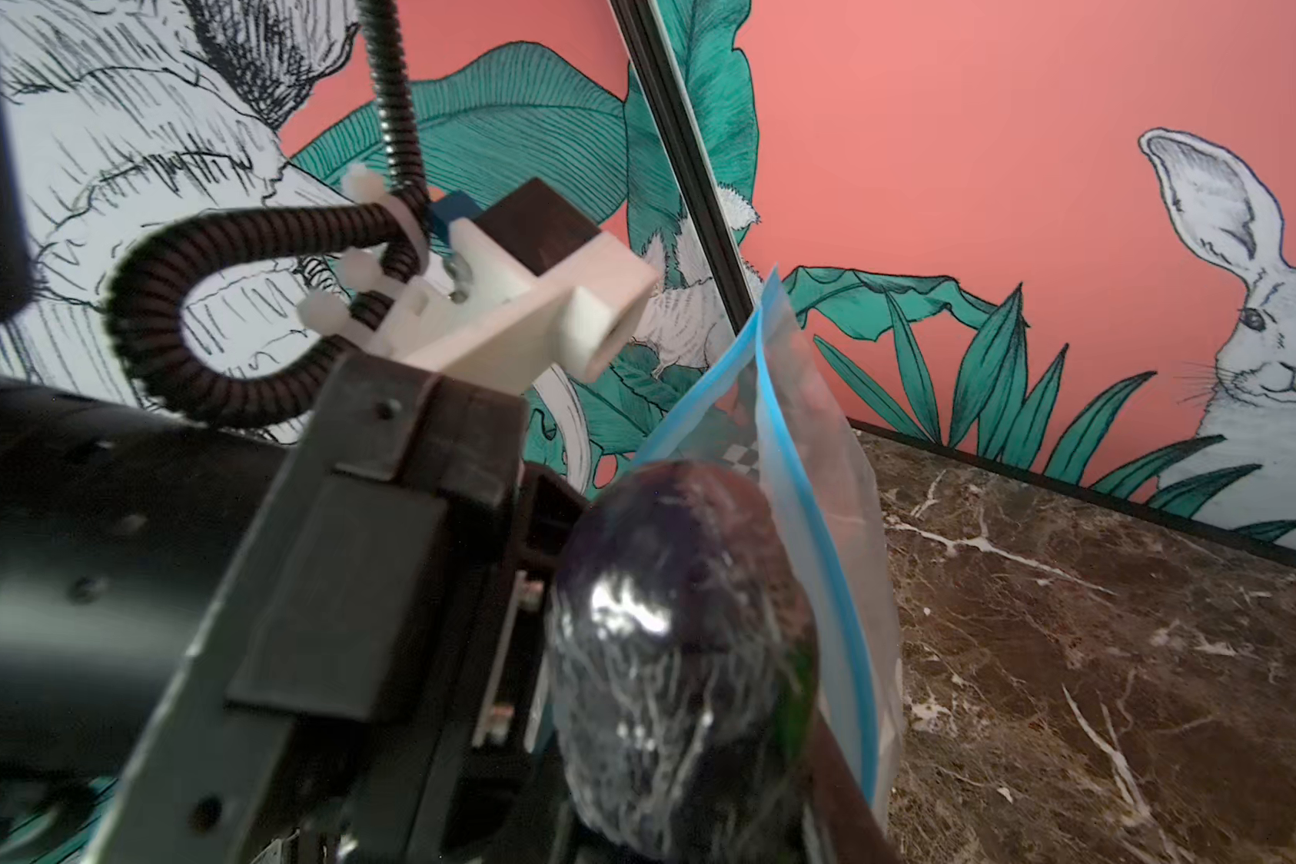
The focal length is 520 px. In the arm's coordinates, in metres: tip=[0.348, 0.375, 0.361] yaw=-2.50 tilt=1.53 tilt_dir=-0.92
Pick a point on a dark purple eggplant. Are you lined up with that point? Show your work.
Dark purple eggplant: at (672, 661)
Going straight down, the gripper lands: below the picture
Error right in the picture ≈ 0.013 m
Error up in the picture ≈ -0.020 m (measured in the arm's xy plane; from this camera angle, the point appears above the landing spot)
Picture right, in the arm's axes = (cos(yaw), sin(yaw)) = (cos(-2.50), sin(-2.50)) = (-0.801, -0.598)
Picture up, in the arm's axes = (-sin(yaw), cos(yaw)) = (0.598, -0.801)
Move = error right × picture right + error up × picture up = 0.013 × (-0.801, -0.598) + (-0.020) × (0.598, -0.801) = (-0.022, 0.008) m
Goal = tip + move = (0.348, 0.375) + (-0.022, 0.008) = (0.326, 0.383) m
Length of the move = √((-0.022)² + 0.008²) = 0.023 m
Lined up (within 0.02 m)? 0.023 ≥ 0.02, so no
